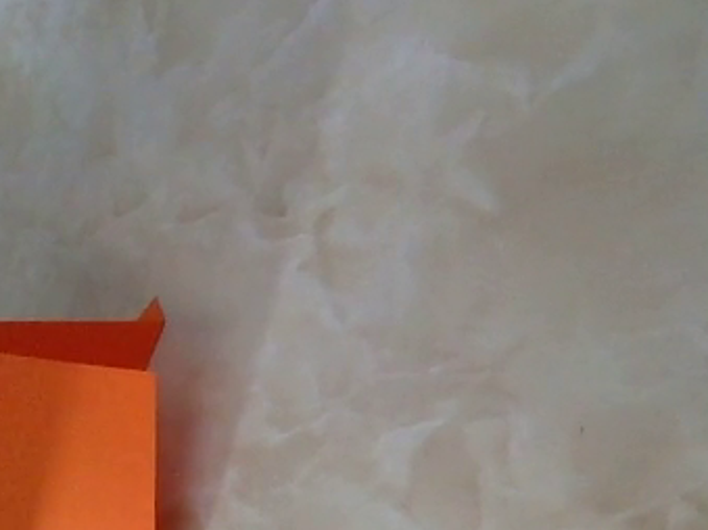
**The spot at pixel (128, 297) or the spot at pixel (583, 462), farther from camera?**
The spot at pixel (128, 297).

**what depth is the point located at (26, 485) at**
About 240 millimetres.

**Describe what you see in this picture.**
An orange object that looks like folded paper or card sits at the lower left edge, against a pale, marbled surface with white and beige patches.

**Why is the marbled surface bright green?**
It isn't green; it is a pale mix of white, grey and beige.

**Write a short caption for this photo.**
Orange folded object on a pale marbled surface

**which of the spot at pixel (343, 332) and the spot at pixel (132, 32) does the camera see from farther away**
The spot at pixel (132, 32).

